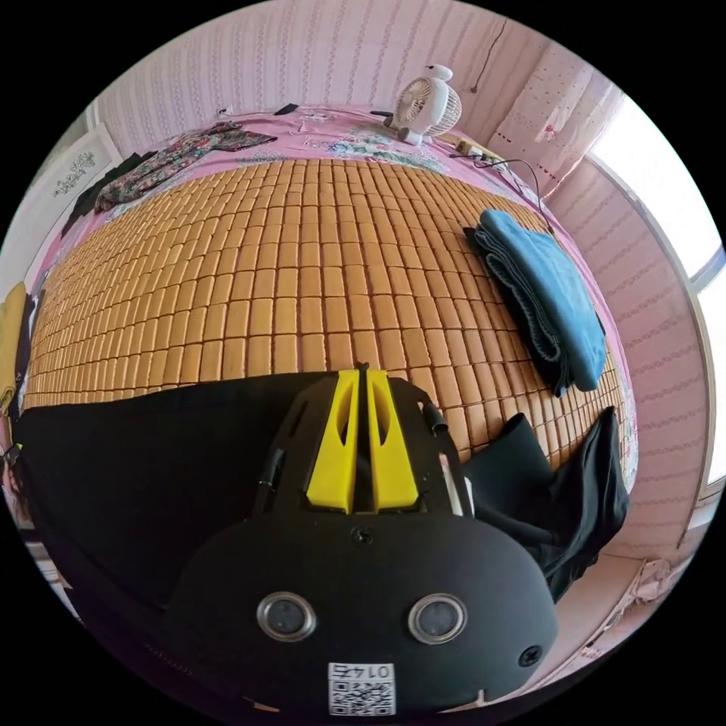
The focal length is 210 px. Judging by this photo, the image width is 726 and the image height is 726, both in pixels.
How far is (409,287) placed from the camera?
0.651ft

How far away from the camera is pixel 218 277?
0.567 feet

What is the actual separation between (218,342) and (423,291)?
19.8 cm

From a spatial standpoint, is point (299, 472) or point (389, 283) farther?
point (389, 283)

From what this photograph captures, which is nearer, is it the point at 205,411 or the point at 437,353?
the point at 205,411

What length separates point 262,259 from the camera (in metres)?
0.184

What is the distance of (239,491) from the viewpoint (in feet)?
0.405

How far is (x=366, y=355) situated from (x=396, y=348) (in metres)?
0.027

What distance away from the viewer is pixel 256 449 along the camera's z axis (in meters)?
0.135

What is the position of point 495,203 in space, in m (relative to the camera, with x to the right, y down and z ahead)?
(0.277, -0.350, 0.312)

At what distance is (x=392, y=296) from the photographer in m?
0.194

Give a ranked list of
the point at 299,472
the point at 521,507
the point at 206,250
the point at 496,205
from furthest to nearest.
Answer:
the point at 496,205 > the point at 206,250 > the point at 521,507 > the point at 299,472

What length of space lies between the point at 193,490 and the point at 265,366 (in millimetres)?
117

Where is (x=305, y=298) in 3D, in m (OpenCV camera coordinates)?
(-0.053, -0.064, 0.179)

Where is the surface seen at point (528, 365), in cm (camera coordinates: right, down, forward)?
(18.4, -0.5, 19.7)

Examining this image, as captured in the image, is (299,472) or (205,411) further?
(205,411)

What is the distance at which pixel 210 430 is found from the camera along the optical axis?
133 millimetres

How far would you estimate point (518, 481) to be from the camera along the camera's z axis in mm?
138

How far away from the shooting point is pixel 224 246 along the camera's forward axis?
0.185 m

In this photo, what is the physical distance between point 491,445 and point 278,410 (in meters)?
0.167

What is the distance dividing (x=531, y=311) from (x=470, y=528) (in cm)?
24.0

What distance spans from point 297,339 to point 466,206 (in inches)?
14.21

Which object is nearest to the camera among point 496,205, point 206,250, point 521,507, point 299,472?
point 299,472
